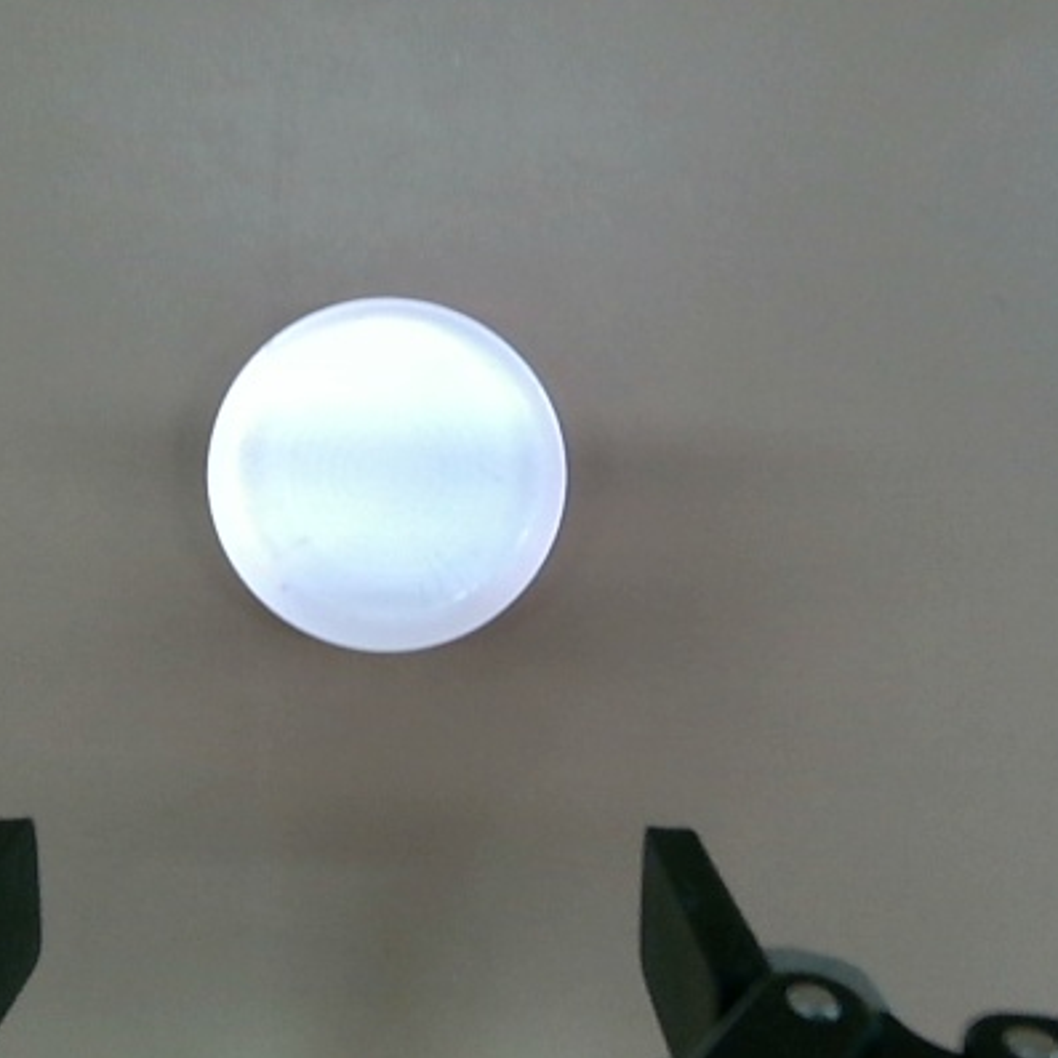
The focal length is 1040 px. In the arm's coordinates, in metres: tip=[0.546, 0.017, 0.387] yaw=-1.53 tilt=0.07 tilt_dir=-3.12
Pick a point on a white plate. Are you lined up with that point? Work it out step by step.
White plate: pixel (385, 446)
Where the gripper would land: (390, 455)
Offset right in the picture ≈ -0.003 m
Offset up in the picture ≈ 0.005 m
Picture right, in the arm's axes = (cos(yaw), sin(yaw)) = (cos(-1.53), sin(-1.53)) = (0.041, -0.999)
Picture up, in the arm's axes = (-sin(yaw), cos(yaw)) = (0.999, 0.041)
Move = offset right · picture right + offset up · picture up = -0.003 · (0.041, -0.999) + 0.005 · (0.999, 0.041) = (0.005, 0.003) m
Goal = tip + move = (0.546, 0.017) + (0.005, 0.003) = (0.551, 0.020) m
Length of the move = √(0.005² + 0.003²) = 0.006 m
Lined up (within 0.02 m)? 0.006 < 0.02, so yes
